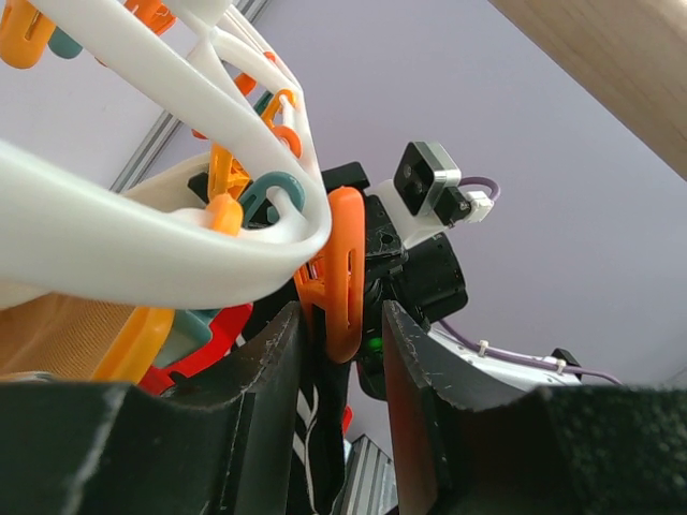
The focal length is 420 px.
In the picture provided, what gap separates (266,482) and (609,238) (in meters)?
0.77

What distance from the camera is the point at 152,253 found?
6.1 centimetres

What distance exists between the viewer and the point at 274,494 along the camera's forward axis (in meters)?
0.10

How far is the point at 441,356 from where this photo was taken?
9.4 cm

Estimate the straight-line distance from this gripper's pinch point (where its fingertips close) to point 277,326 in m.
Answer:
0.04

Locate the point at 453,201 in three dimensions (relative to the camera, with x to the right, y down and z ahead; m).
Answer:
(0.072, -0.039, 0.280)

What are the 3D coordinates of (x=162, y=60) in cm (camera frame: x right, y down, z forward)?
(-4.0, -4.3, 8.9)

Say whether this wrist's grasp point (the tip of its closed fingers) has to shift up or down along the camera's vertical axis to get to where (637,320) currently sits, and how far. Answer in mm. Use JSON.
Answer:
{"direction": "down", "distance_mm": 90}

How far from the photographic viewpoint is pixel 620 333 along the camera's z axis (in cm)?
72.9

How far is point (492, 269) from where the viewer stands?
749mm

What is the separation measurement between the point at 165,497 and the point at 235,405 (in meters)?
0.02

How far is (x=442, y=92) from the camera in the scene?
708mm

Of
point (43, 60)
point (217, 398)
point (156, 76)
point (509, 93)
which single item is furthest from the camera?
point (509, 93)

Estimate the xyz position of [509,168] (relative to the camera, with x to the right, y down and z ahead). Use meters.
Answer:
(0.277, -0.153, 0.709)

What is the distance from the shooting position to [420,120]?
2.378 feet

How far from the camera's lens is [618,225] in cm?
69.3

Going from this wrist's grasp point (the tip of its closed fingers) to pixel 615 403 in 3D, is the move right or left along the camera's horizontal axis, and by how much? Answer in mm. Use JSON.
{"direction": "right", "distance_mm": 23}

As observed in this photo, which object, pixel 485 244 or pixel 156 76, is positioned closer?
pixel 156 76

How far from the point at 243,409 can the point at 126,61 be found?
2.97 inches

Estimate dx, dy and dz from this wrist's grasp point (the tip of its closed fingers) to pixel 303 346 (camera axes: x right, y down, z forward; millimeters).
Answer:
(-12, 10, -17)

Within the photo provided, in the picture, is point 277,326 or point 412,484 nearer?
point 412,484

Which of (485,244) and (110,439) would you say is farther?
(485,244)

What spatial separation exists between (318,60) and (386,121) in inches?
6.46

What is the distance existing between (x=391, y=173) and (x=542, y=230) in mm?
281

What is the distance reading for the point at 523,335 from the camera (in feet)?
2.51

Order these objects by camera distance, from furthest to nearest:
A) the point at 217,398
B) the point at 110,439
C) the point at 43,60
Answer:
the point at 43,60, the point at 217,398, the point at 110,439

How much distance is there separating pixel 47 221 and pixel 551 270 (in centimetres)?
78.5
